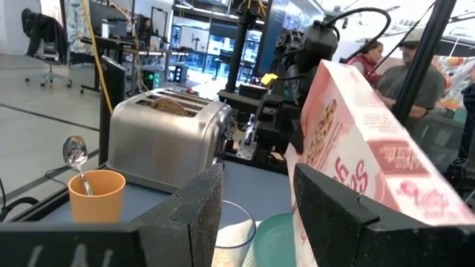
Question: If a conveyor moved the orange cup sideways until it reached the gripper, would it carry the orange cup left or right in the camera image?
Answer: Right

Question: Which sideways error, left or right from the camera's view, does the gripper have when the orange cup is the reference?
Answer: Right

